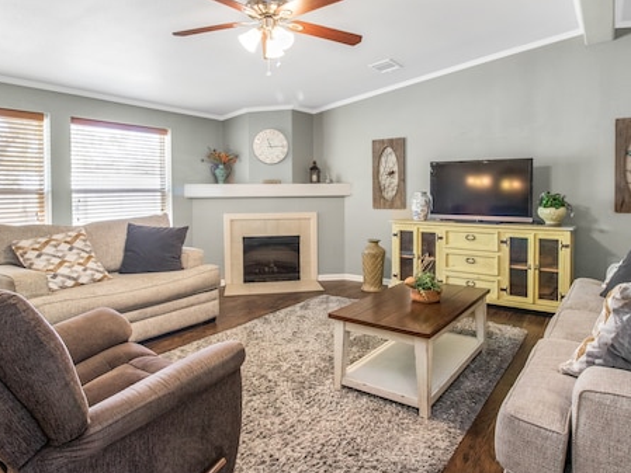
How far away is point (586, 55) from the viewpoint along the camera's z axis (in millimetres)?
3863

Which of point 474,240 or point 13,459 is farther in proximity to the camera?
point 474,240

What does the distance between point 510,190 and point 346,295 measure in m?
2.07

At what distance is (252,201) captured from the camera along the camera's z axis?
5339mm

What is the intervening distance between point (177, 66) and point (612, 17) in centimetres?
369

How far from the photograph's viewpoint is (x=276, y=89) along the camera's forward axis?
474 centimetres

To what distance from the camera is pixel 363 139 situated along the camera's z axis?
539 centimetres

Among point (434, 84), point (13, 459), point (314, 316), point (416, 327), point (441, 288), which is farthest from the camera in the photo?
point (434, 84)

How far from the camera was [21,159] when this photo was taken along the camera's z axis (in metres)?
3.98

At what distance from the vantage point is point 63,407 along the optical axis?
3.58 ft

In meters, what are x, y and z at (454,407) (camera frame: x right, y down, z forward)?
(0.75, 0.92, 2.29)

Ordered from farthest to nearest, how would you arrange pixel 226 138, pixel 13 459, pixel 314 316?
pixel 226 138
pixel 314 316
pixel 13 459

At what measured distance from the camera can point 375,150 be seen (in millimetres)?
5270

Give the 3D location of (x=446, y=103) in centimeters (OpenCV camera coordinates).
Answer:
(150, -154, 471)

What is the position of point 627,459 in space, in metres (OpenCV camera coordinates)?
(0.84, 0.60, 1.13)

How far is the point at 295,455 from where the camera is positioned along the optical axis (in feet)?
6.30

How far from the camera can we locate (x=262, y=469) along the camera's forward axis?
183 cm

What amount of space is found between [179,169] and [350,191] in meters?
2.22

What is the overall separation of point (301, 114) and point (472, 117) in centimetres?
221

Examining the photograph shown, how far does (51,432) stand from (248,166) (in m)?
4.67

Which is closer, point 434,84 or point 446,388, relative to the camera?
point 446,388

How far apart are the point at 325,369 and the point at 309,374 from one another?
11 cm

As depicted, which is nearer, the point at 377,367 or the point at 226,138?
the point at 377,367
